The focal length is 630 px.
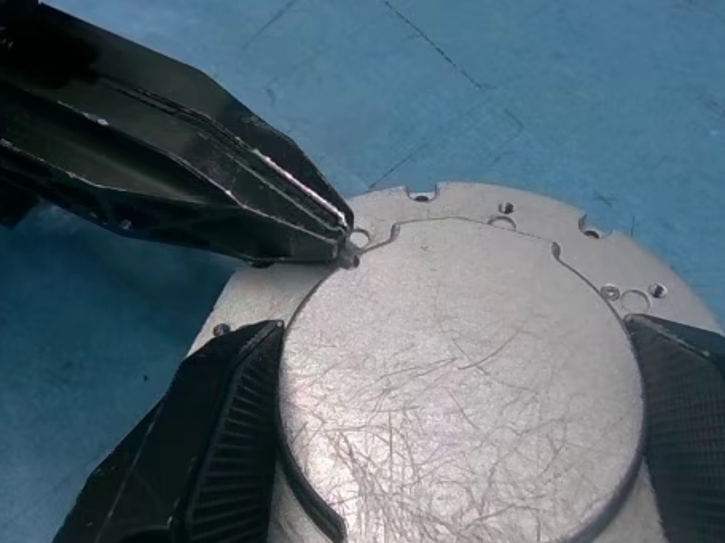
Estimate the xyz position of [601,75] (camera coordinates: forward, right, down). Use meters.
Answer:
(0.198, 0.077, -0.063)

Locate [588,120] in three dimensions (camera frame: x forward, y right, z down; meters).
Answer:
(0.188, 0.069, -0.046)

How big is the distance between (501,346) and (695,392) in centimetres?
2.8

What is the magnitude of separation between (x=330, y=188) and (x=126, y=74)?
0.142 feet

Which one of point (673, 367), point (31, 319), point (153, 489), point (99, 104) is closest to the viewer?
point (153, 489)

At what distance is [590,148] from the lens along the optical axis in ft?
0.596

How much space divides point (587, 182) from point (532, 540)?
0.391 feet

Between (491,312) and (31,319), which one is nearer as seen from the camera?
(491,312)

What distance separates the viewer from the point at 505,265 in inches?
4.23

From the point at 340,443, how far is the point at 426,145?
0.118 m

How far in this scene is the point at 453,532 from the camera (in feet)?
0.268

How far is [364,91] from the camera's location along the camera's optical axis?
202 millimetres

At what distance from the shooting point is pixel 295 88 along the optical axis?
20.5 centimetres

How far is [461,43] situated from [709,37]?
0.273 feet

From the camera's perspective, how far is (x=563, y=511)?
0.083m

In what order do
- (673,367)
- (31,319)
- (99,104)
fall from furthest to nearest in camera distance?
(31,319), (99,104), (673,367)

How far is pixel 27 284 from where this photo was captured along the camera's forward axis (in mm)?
160

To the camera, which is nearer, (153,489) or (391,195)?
(153,489)

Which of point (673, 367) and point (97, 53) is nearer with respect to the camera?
point (673, 367)

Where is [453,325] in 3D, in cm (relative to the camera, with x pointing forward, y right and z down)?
(10.1, 1.5, 0.9)

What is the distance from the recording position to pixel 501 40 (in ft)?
0.690

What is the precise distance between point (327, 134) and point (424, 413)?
0.394 feet

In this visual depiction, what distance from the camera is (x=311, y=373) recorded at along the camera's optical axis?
0.317ft
